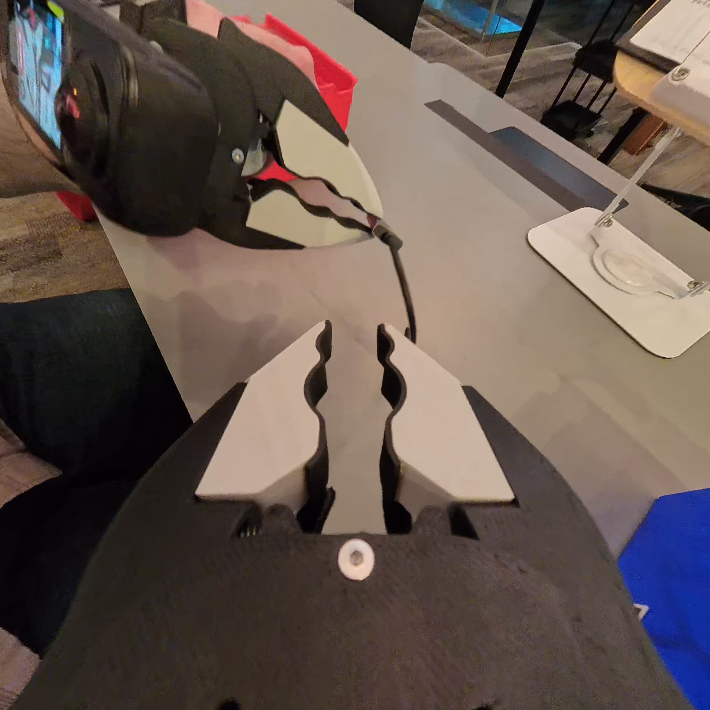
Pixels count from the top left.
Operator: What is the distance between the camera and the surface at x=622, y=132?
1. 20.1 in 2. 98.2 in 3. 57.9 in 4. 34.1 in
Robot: 3.
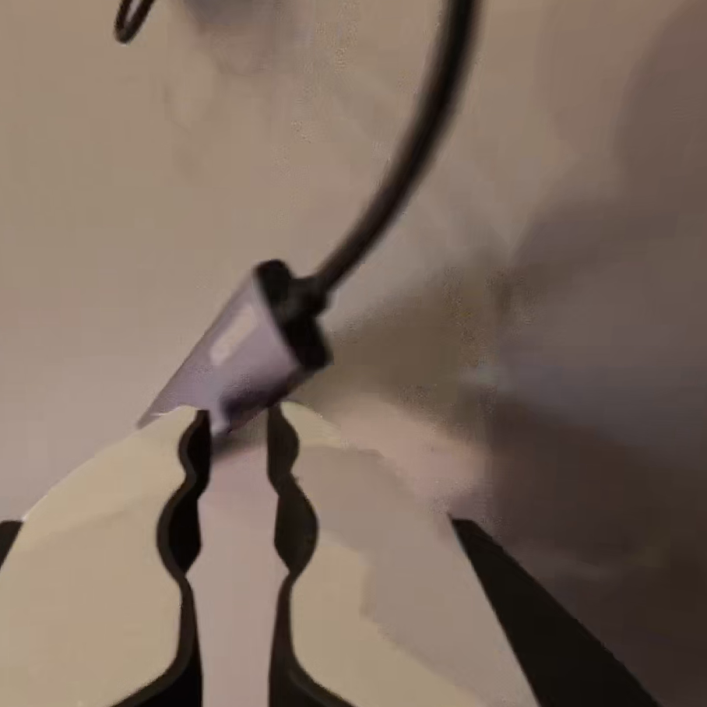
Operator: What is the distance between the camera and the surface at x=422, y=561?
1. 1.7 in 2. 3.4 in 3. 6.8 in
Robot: 2.
